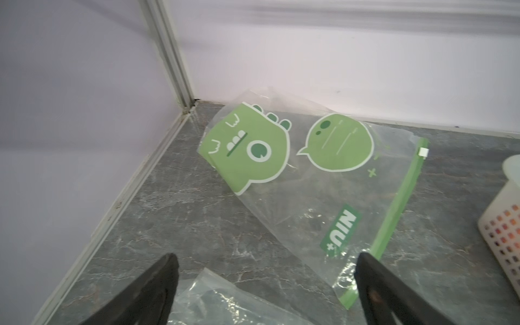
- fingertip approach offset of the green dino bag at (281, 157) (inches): 8.7
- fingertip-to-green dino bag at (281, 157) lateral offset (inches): 1.3 to the right
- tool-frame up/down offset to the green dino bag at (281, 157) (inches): 2.0 down
